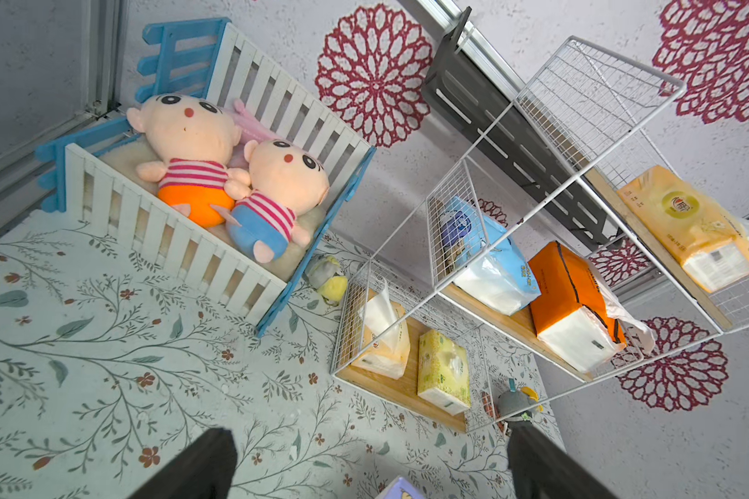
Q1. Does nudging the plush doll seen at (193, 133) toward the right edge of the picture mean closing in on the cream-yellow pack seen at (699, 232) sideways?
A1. yes

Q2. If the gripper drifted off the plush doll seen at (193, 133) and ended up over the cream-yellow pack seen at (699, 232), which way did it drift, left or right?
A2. right

